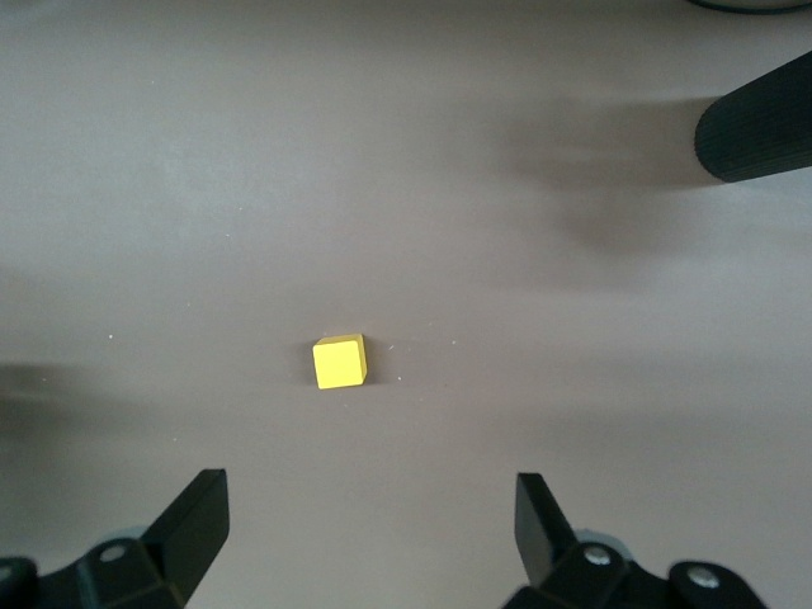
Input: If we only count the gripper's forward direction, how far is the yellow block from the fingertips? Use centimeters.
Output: Approx. 36.6 cm.
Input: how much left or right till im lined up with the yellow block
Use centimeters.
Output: 6.1 cm left.
